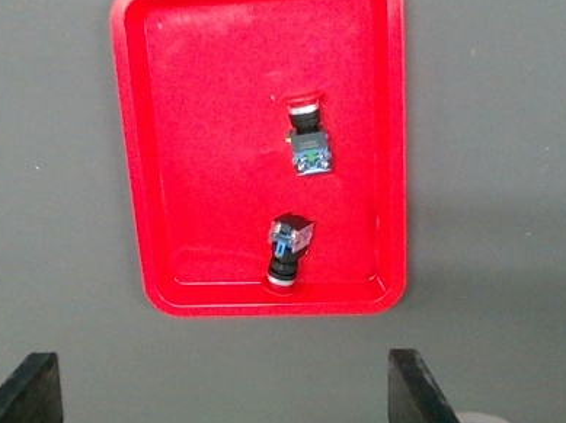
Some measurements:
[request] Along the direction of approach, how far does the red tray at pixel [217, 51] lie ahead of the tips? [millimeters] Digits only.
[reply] 393
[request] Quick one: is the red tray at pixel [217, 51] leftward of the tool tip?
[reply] yes
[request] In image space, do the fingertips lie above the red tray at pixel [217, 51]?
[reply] no
